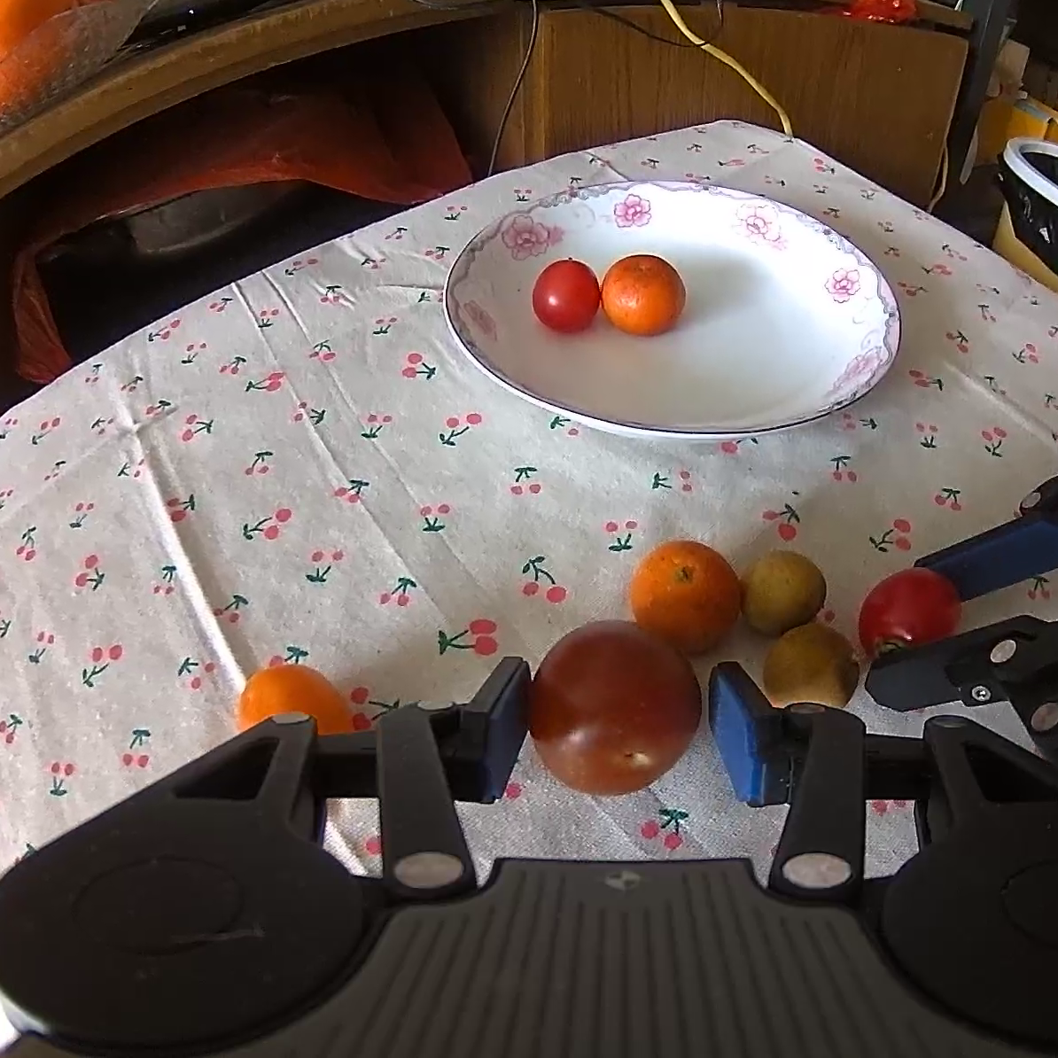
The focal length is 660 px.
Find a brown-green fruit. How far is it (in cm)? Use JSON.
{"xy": [786, 592], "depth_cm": 17.8}
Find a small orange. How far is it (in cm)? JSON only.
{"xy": [683, 592], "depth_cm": 17.5}
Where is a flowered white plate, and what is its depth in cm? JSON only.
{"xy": [786, 331], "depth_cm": 27.1}
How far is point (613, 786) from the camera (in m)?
0.136
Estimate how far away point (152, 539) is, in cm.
19.8
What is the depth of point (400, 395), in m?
0.249
